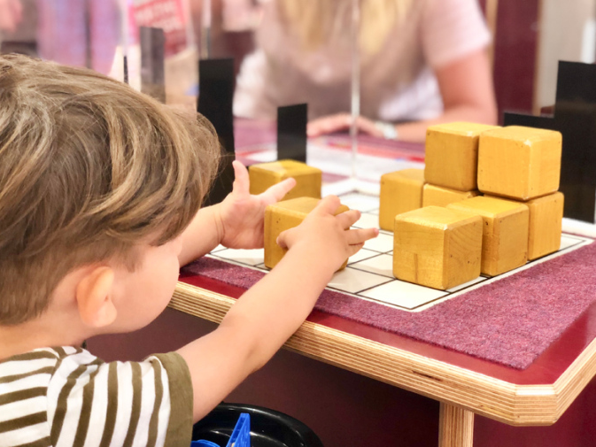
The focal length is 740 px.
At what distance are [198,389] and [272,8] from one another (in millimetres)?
844

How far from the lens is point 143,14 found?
1174 millimetres

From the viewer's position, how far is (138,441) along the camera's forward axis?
57 cm

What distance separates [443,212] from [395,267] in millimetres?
80

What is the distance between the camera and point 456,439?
0.65 m

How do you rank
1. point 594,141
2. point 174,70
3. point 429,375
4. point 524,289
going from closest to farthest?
point 429,375 < point 524,289 < point 594,141 < point 174,70

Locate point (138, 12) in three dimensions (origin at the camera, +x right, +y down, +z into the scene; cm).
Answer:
(-26, -34, 118)

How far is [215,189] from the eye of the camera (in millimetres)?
1060

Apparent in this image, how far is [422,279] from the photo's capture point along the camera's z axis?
79 cm

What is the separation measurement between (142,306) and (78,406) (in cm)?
11

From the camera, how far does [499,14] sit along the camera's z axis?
3.62ft

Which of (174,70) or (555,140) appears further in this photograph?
(174,70)

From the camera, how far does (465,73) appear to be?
1160mm

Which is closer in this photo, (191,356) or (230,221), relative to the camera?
(191,356)

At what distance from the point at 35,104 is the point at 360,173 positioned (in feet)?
2.56

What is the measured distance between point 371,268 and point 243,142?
385mm

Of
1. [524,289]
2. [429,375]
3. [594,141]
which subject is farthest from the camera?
[594,141]

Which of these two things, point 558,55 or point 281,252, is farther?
point 558,55

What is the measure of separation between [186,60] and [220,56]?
0.09 meters

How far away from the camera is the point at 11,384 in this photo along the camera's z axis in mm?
558

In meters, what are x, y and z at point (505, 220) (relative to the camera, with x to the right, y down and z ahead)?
(0.23, 0.00, 0.81)

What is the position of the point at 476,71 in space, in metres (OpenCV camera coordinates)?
(0.28, -0.24, 1.15)

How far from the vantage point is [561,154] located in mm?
904
